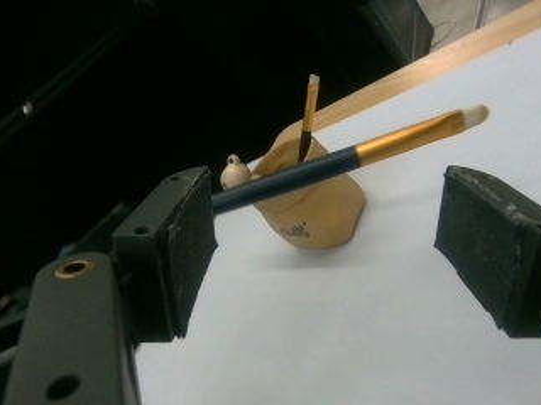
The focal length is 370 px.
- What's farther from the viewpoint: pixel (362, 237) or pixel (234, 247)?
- Pixel (234, 247)
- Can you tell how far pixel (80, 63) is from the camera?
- 1.074 meters
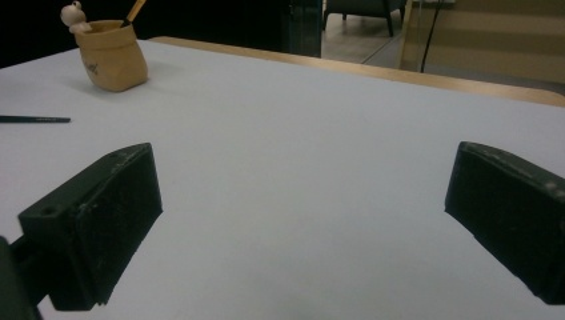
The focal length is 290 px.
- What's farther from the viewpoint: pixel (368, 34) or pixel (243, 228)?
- Pixel (368, 34)
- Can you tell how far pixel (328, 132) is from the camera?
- 0.289 meters
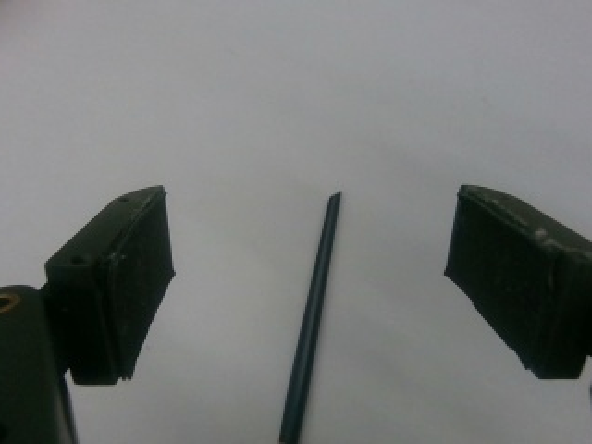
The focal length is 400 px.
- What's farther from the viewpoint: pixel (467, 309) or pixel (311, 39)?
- Pixel (311, 39)
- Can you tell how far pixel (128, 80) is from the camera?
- 0.234 meters
